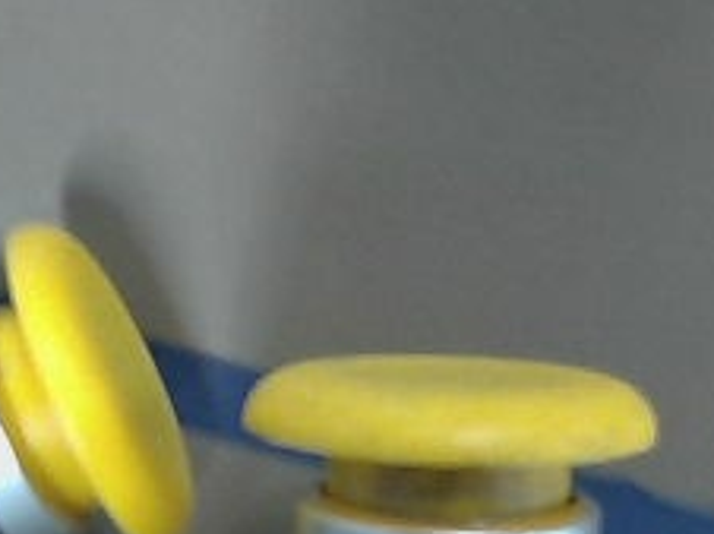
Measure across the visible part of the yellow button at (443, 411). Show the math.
Actual size ≈ 3.8 cm
Opposite edges: (244, 407), (655, 417)
Apparent size = √((655 - 244)² + (417 - 407)²) = 411 px
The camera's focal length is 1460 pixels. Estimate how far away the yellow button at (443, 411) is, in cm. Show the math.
Distance from the camera = focal length × actual size / apparent size = 1460 × 3.8 / 411 = 13.5 cm
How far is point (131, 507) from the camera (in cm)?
15.7
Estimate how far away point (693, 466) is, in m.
0.184
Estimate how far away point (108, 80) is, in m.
0.176
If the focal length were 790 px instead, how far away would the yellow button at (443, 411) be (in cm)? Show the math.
Distance from the camera = focal length × actual size / apparent size = 790 × 3.8 / 411 = 7.3 cm
